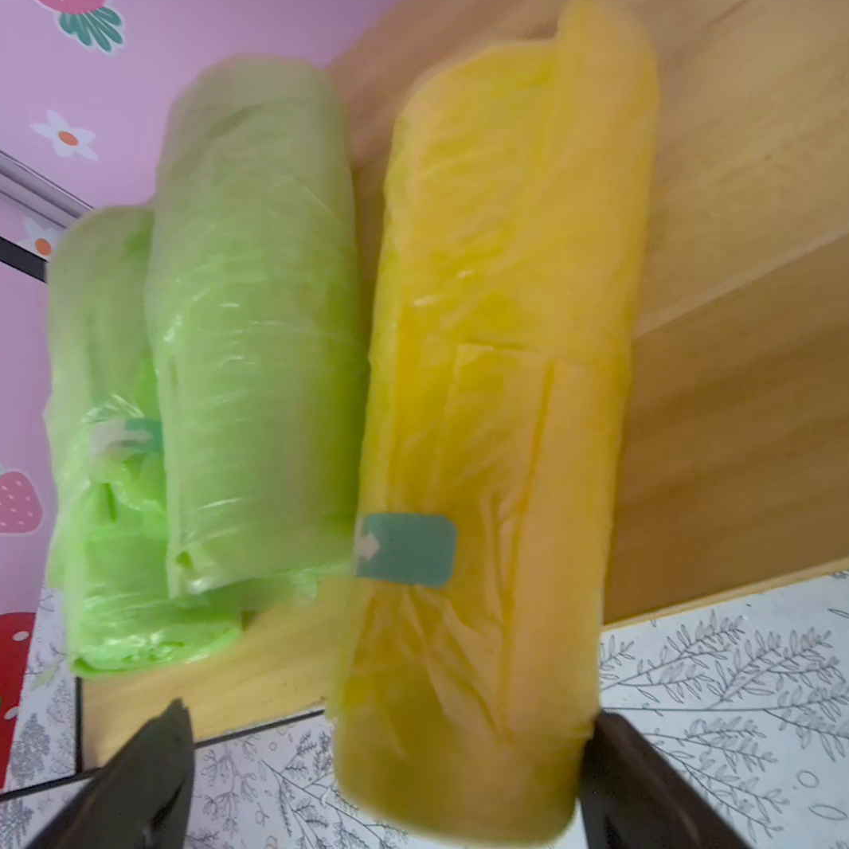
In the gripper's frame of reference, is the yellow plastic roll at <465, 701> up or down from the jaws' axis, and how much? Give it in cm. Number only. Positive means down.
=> -1.4
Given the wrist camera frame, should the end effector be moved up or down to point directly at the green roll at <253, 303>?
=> up
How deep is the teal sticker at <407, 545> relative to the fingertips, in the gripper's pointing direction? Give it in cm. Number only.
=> 1.6
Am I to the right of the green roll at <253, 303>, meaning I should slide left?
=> yes
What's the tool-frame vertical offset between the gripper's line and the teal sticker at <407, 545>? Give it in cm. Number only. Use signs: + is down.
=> -3.0
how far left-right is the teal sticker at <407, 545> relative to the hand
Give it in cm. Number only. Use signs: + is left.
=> -0.4
